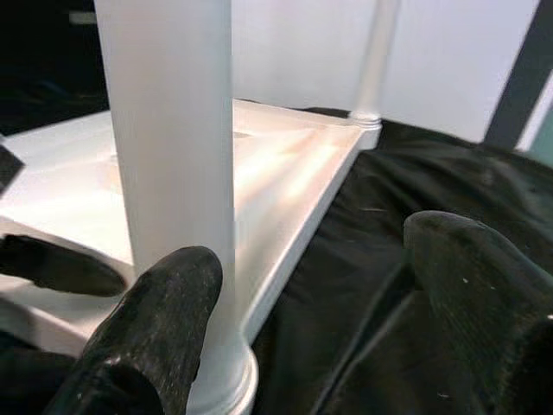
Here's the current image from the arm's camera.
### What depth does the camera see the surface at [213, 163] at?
Approx. 11.1 centimeters

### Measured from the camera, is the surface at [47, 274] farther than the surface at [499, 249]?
Yes

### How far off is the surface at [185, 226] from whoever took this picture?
Approx. 11.3 centimeters

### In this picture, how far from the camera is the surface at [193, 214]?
Approx. 11.3 centimeters

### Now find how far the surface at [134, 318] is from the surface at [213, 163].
Approx. 5.9 centimeters

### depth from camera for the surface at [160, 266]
Approx. 7.8 centimeters

